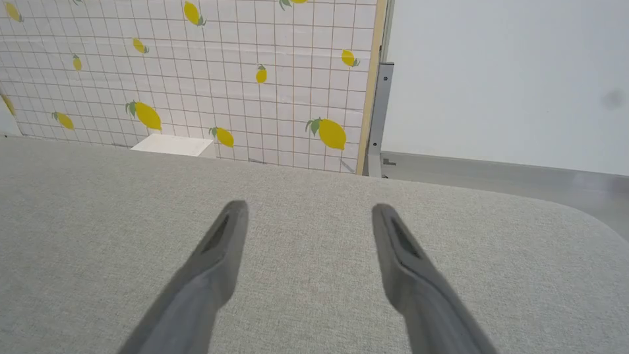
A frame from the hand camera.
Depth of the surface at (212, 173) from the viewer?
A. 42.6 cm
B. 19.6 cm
A. 42.6 cm
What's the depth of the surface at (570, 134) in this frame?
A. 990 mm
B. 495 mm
A. 990 mm
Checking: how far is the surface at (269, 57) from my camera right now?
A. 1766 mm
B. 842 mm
B. 842 mm
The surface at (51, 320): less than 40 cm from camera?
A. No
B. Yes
B. Yes
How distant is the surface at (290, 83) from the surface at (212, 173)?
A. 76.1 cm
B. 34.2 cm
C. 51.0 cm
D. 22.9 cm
C. 51.0 cm
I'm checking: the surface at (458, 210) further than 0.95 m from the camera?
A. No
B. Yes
A. No
